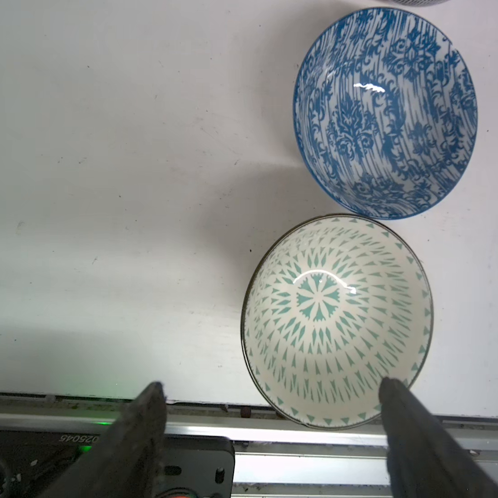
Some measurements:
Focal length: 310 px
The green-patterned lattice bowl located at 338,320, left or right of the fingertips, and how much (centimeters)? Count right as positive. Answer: 4.5
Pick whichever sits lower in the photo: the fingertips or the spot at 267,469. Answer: the spot at 267,469
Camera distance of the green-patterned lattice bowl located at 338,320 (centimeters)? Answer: 23.0
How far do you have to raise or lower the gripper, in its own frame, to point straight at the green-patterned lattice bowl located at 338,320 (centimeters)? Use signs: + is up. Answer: -7.8
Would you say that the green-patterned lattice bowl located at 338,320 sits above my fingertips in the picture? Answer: yes
